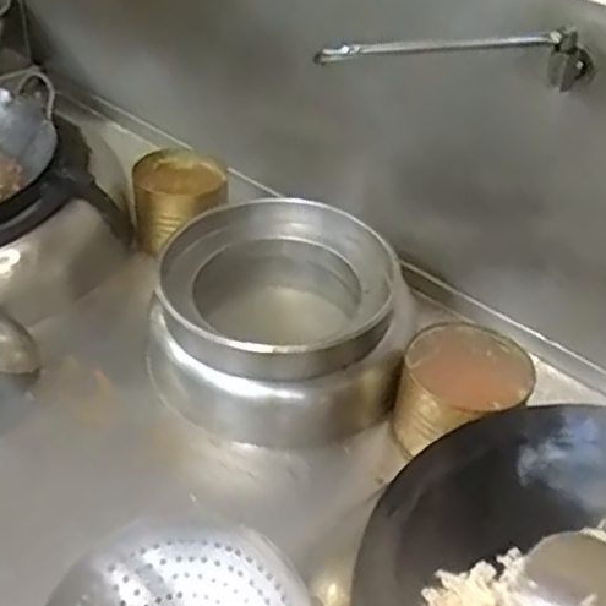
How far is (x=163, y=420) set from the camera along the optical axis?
3.319ft

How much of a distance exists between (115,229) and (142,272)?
0.110 m

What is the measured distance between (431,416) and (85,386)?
1.558 feet

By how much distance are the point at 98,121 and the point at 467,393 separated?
1.174 metres

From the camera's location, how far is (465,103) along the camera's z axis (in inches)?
44.59

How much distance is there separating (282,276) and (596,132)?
17.84 inches

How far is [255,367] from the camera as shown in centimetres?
97.2

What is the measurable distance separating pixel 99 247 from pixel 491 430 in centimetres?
72.2

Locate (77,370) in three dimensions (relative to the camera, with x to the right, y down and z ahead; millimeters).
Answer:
(-319, 95, 1094)

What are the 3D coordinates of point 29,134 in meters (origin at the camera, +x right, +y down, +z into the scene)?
(-0.458, -0.283, 1.305)

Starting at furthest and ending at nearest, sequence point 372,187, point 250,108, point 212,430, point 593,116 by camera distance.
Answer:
point 250,108 > point 372,187 > point 212,430 > point 593,116

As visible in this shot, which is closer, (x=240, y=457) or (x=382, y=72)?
(x=240, y=457)

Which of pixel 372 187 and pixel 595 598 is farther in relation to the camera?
pixel 372 187

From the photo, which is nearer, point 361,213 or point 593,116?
point 593,116

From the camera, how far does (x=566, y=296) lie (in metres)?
1.091

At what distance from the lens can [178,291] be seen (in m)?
1.090

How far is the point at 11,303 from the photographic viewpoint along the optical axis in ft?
3.777

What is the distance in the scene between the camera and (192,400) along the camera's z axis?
3.330ft

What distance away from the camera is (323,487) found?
3.159 ft

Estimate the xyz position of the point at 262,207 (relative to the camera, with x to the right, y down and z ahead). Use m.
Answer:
(-0.058, -0.137, 1.125)

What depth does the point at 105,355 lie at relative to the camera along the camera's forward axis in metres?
1.128

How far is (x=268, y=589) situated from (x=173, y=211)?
0.683 metres

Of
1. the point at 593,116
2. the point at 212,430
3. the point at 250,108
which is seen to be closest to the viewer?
the point at 593,116
